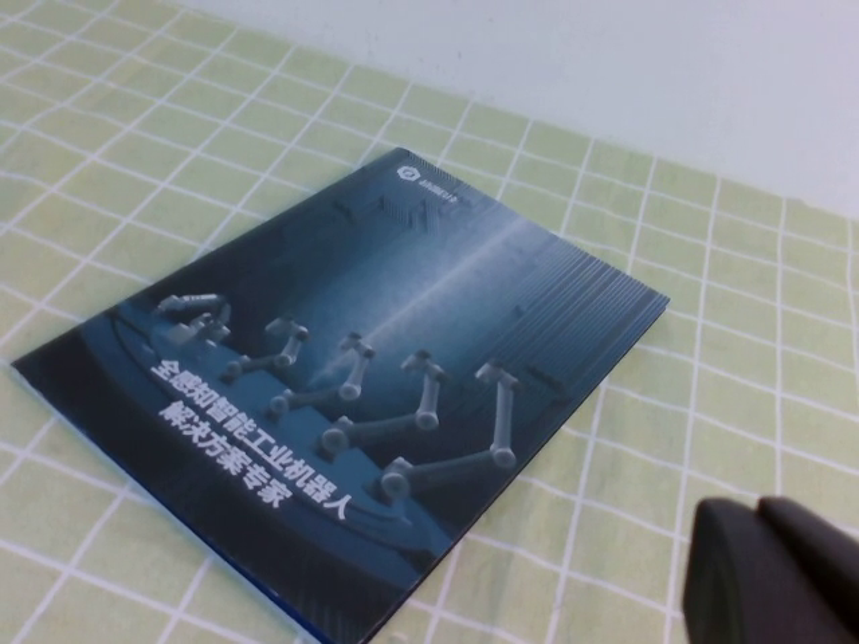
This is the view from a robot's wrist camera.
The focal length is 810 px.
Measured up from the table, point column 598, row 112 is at 0.02 m.
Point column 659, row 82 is 0.05 m above the table.
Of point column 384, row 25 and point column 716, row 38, point column 716, row 38 is higher.
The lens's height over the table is 0.32 m.
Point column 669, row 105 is 0.04 m above the table.
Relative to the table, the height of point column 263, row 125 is 0.00 m.
